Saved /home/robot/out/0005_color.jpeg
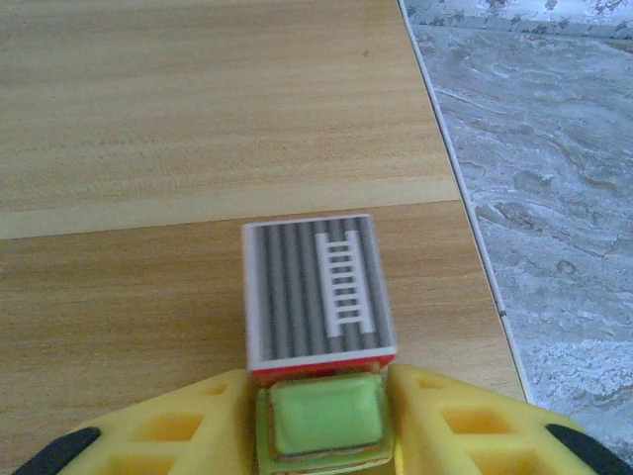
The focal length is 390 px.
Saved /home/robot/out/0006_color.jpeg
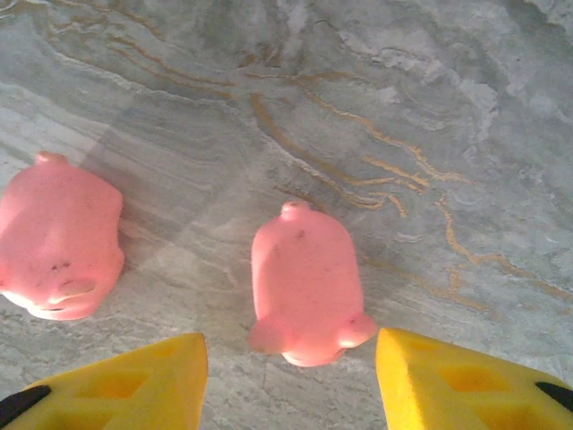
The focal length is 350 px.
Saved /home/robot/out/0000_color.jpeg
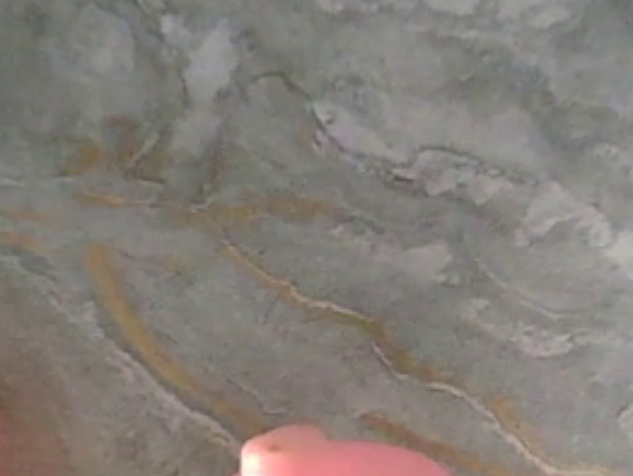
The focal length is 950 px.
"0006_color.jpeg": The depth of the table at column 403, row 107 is 0.108 m.
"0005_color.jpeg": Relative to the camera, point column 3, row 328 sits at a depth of 0.103 m.
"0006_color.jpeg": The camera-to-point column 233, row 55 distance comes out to 0.109 m.
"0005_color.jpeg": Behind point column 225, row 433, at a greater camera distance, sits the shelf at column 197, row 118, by 0.068 m.
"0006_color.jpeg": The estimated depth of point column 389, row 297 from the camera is 0.114 m.
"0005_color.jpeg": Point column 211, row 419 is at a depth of 0.066 m.
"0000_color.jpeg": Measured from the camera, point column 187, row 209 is 0.119 m away.
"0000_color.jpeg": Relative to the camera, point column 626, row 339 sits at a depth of 0.112 m.
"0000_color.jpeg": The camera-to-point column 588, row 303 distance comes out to 0.113 m.
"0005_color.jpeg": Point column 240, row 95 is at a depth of 0.141 m.
